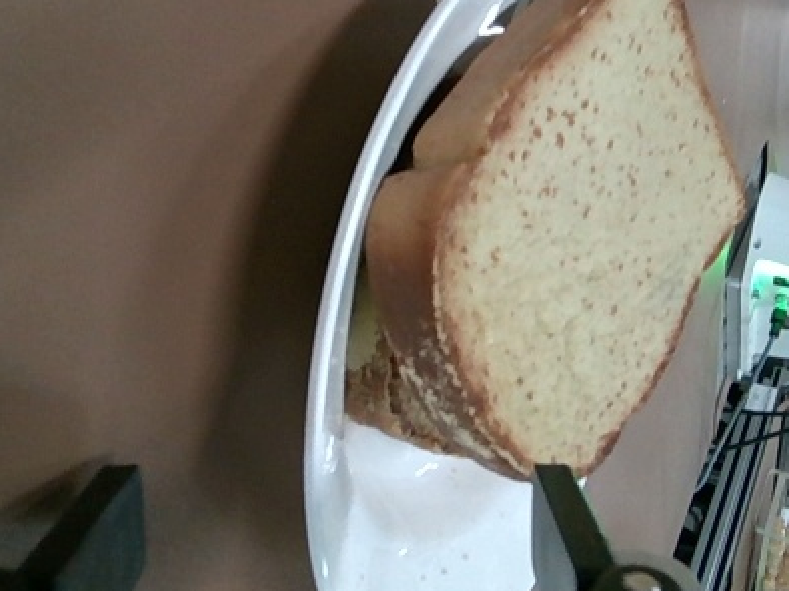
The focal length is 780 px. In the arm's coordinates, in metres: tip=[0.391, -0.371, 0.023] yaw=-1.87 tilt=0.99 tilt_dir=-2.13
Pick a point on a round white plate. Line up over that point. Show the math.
Round white plate: pixel (417, 533)
Going straight down, the gripper lands at: (245, 449)
Error right in the image ≈ 0.054 m
Error up in the image ≈ -0.057 m
Image right, in the arm's axes = (cos(yaw), sin(yaw)) = (cos(-1.87), sin(-1.87)) = (-0.295, -0.956)
Image up, in the arm's axes = (-sin(yaw), cos(yaw)) = (0.956, -0.295)
Move = error right × image right + error up × image up = 0.054 × (-0.295, -0.956) + (-0.057) × (0.956, -0.295) = (-0.070, -0.035) m
Goal = tip + move = (0.391, -0.371) + (-0.070, -0.035) = (0.321, -0.406) m
Distance to move = √((-0.070)² + (-0.035)²) = 0.078 m
Lined up to begin with (within 0.02 m)? 0.078 ≥ 0.02, so no
